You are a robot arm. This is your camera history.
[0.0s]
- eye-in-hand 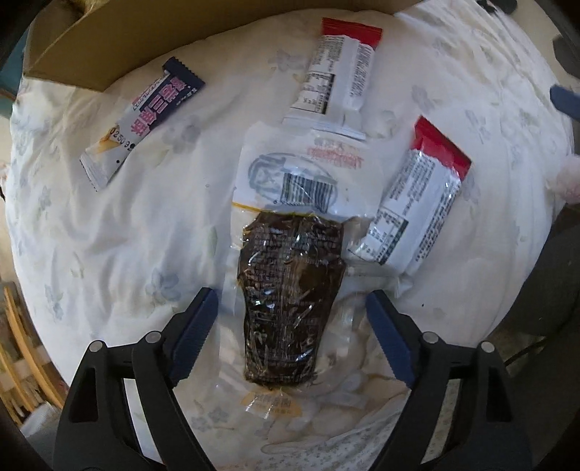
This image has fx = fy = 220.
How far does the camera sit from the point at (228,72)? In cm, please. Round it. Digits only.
11
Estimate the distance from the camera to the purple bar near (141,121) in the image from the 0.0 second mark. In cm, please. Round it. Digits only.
10
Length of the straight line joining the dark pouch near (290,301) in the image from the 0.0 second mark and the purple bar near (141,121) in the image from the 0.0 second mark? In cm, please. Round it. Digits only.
13
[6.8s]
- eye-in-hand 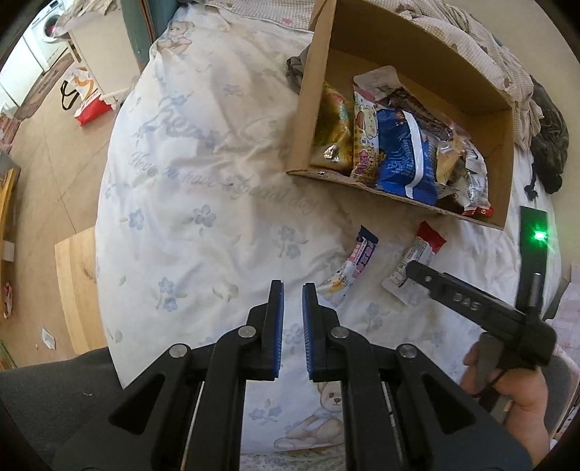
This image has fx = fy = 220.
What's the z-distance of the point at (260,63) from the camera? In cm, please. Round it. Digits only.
26
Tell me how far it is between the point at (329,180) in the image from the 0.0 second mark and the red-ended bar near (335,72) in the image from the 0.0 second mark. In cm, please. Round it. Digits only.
7
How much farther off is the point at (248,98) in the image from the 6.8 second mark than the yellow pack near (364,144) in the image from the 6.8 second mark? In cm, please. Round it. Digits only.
7
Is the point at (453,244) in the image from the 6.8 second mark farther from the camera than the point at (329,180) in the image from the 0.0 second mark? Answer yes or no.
yes
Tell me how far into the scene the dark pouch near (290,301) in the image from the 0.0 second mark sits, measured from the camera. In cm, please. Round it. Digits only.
9
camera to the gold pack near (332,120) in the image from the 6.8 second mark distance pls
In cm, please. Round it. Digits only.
17
